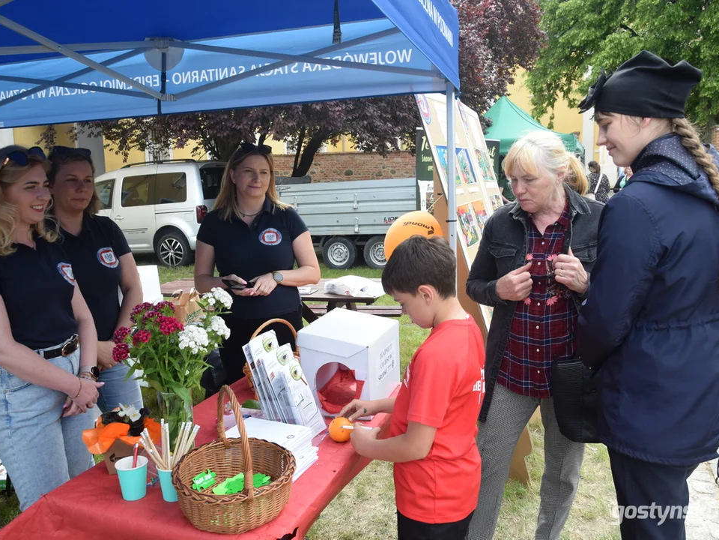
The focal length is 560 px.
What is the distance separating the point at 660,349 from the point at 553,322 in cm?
56

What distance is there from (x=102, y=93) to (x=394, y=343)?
2800 millimetres

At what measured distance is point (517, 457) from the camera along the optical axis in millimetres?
3064

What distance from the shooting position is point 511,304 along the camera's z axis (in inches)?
83.2

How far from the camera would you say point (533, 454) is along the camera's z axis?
11.5ft

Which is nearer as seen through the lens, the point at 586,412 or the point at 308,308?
the point at 586,412

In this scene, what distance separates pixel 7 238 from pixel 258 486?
1.19m

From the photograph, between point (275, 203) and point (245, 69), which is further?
point (245, 69)

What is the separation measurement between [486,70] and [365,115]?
402cm

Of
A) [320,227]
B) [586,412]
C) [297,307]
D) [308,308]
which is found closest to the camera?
[586,412]

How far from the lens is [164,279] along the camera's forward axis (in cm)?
890

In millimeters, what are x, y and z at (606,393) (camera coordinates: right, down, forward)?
(711, 355, 1612)

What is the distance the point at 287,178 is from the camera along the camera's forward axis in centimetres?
1143

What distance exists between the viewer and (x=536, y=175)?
2014 millimetres

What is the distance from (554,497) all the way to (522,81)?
85.3 feet

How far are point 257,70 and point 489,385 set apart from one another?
7.04 ft

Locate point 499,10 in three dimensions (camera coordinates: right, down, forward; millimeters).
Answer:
(3370, -6243, 13480)

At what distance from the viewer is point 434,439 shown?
1.53 m

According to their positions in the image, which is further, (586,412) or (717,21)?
(717,21)

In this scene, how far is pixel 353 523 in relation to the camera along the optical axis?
2.83m

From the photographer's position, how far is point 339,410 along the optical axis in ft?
6.47

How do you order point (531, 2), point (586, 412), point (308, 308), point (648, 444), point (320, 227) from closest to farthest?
point (648, 444)
point (586, 412)
point (308, 308)
point (320, 227)
point (531, 2)

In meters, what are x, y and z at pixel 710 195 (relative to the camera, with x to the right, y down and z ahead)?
(0.90, -0.19, 1.44)
